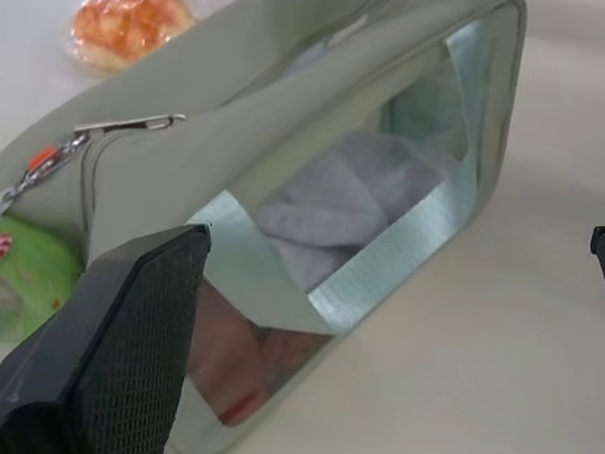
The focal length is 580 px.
The distance from the camera to the point at (293, 389) is 286 mm.
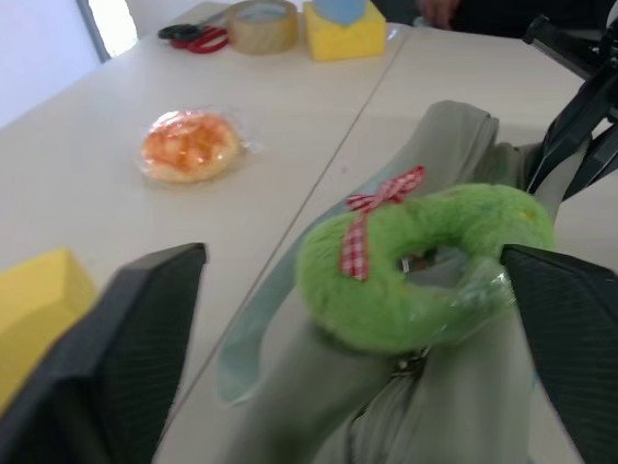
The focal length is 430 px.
The distance from the camera to the point at (461, 246) is 130 mm.
